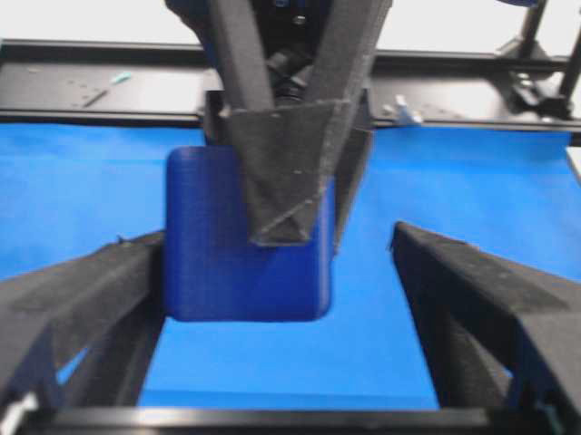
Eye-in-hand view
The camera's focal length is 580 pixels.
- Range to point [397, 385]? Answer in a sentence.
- In camera coordinates, point [397, 385] has a depth of 0.422 m.
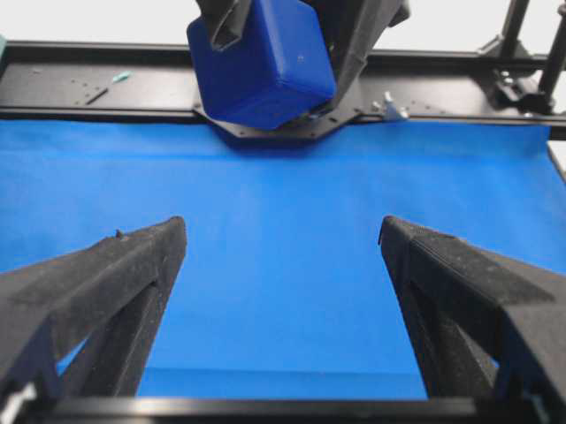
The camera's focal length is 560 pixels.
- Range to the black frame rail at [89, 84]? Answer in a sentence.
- In camera coordinates, the black frame rail at [89, 84] has a depth of 0.731 m.
